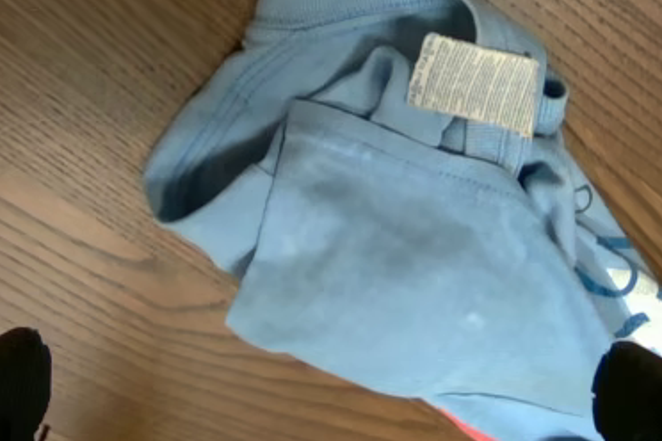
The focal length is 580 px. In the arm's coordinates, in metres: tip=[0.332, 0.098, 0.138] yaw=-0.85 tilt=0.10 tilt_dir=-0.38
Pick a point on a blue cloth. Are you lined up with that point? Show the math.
Blue cloth: at (413, 233)
Where the gripper would land: (293, 104)
Gap right in the picture ≈ 0.045 m
Gap up in the picture ≈ -0.046 m
Picture right, in the arm's axes = (cos(yaw), sin(yaw)) = (cos(-0.85), sin(-0.85)) = (0.660, -0.751)
Picture up, in the arm's axes = (-sin(yaw), cos(yaw)) = (0.751, 0.660)
Move = gap right * picture right + gap up * picture up = 0.045 * (0.660, -0.751) + (-0.046) * (0.751, 0.660) = (-0.005, -0.064) m
Goal = tip + move = (0.332, 0.098) + (-0.005, -0.064) = (0.327, 0.034) m
Distance to move = sqrt((-0.005)^2 + (-0.064)^2) = 0.064 m
Lined up (within 0.02 m)? 0.064 >= 0.02, so no
